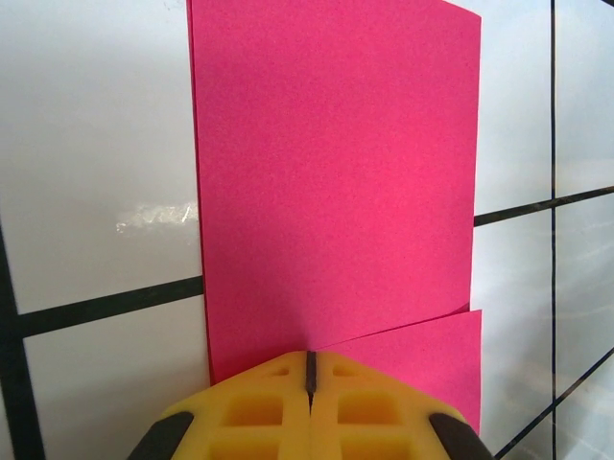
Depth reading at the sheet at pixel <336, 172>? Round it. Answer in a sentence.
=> It's 10 centimeters away.
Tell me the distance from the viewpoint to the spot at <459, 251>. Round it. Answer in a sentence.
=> Its depth is about 13 centimeters.
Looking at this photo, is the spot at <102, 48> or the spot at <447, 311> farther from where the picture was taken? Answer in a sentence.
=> The spot at <447, 311> is more distant.
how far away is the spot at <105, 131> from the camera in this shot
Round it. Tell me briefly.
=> Depth: 7 centimeters.
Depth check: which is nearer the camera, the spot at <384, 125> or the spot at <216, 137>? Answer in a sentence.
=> The closer one is the spot at <216, 137>.
